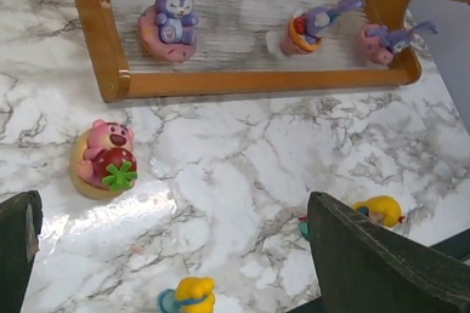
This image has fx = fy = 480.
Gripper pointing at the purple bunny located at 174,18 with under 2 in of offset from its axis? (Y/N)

N.

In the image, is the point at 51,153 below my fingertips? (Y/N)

N.

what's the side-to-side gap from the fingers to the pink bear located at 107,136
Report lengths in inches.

2.4 in to the left.

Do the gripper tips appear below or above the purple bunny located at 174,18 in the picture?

Below.

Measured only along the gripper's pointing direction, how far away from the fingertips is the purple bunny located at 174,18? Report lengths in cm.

About 29.2 cm.

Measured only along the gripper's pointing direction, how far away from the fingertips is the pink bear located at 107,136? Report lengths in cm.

About 16.3 cm.

